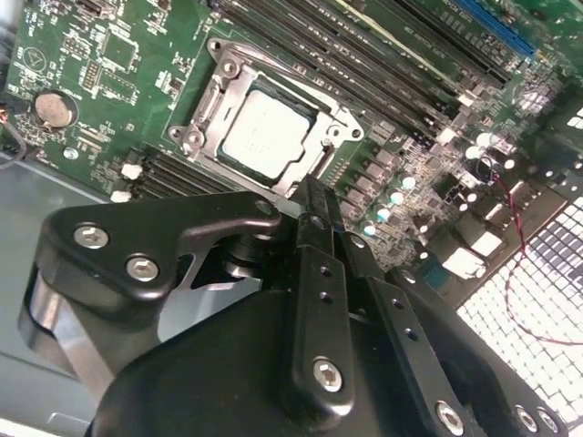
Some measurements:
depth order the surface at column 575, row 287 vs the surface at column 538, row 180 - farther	The surface at column 538, row 180.
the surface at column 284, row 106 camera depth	0.208 meters.
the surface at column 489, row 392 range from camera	0.084 meters.
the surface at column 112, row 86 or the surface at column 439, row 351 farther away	The surface at column 112, row 86.
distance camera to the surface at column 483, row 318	0.221 meters.
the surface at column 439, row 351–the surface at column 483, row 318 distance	0.147 meters.
